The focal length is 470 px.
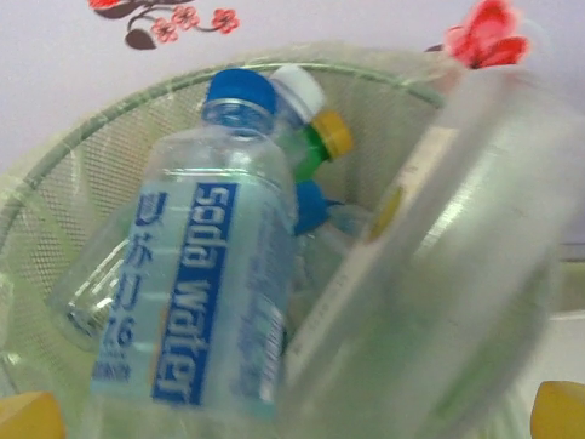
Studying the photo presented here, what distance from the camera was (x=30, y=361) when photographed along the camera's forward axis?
189mm

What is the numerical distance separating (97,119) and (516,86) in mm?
228

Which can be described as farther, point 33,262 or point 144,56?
point 144,56

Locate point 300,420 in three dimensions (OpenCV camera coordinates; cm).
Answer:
(0.3, 8.0, 18.7)

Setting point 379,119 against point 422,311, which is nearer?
point 422,311

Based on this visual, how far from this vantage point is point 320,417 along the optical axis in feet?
0.610

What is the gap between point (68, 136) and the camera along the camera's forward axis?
10.65 inches

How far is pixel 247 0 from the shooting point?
0.373 m

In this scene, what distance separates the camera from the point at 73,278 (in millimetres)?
257

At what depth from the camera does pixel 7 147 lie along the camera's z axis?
49.7 cm

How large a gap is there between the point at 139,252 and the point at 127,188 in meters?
0.155

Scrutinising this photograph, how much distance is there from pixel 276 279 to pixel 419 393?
0.070m

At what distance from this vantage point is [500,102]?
164mm

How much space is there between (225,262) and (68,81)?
36.2 centimetres

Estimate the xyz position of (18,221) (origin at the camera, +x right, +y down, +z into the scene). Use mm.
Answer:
(-139, 1, 236)

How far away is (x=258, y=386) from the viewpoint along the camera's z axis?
0.502 feet

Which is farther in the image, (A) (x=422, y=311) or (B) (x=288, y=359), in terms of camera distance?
(B) (x=288, y=359)

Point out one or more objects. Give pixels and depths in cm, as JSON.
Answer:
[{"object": "bin", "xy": [5, 250], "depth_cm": 22.3}]
